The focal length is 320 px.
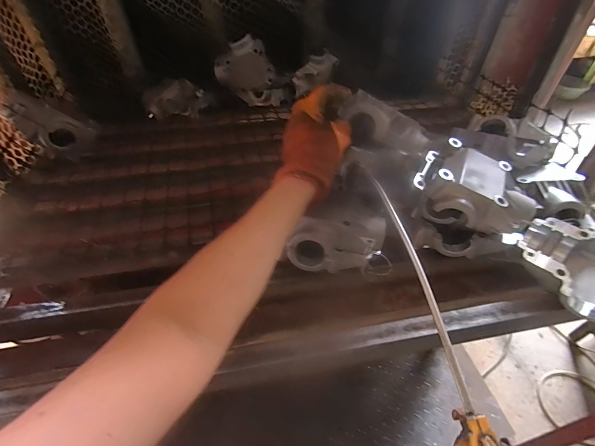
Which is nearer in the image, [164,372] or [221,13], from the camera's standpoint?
[164,372]

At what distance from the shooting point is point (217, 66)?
841mm

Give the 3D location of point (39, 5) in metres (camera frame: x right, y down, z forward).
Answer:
(-0.645, -0.545, 0.790)

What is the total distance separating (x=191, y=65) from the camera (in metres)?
0.914

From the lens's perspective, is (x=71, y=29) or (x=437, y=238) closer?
(x=437, y=238)

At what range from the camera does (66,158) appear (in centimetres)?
68.8

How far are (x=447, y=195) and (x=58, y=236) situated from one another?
0.623 metres

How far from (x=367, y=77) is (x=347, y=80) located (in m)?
0.064

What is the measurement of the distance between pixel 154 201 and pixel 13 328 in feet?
0.894

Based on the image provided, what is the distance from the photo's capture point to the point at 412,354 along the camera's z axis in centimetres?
115.2

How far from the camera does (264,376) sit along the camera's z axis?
3.423 ft

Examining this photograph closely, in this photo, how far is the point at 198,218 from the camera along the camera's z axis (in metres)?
0.572

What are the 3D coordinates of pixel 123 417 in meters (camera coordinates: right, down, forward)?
(-0.106, 0.118, 0.192)

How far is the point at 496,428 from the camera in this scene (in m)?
1.031

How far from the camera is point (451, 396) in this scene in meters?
1.084

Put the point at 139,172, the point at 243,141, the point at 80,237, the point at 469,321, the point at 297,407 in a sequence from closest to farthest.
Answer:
the point at 469,321, the point at 80,237, the point at 139,172, the point at 243,141, the point at 297,407

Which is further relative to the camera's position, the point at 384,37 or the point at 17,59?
the point at 384,37

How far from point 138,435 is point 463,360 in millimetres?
1223

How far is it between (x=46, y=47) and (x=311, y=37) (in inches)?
27.37

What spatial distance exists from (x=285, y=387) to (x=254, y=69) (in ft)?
3.217

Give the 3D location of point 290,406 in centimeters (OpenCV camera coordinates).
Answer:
(-2.3, 60.1, 103.4)

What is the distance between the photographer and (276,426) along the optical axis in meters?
1.004

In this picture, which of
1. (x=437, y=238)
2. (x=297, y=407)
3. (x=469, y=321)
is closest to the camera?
(x=469, y=321)
